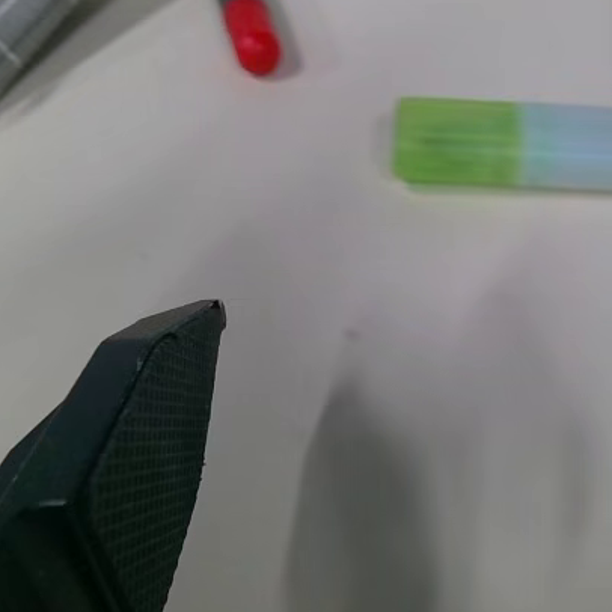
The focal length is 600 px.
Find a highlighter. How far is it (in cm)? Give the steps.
Location: (599, 153)
Edges: (601, 193), (605, 108)
Size in the image = √((605 - 601)² + (193 - 108)²) = 85 px
True size ≈ 2.5 cm
Distance = focal length · true size / size in the image = 600 · 2.5 / 85 = 17.6 cm
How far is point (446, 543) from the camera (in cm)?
11.9
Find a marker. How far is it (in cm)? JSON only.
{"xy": [240, 8], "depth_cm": 20.9}
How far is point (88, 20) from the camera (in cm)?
24.2
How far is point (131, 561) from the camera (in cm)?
6.3
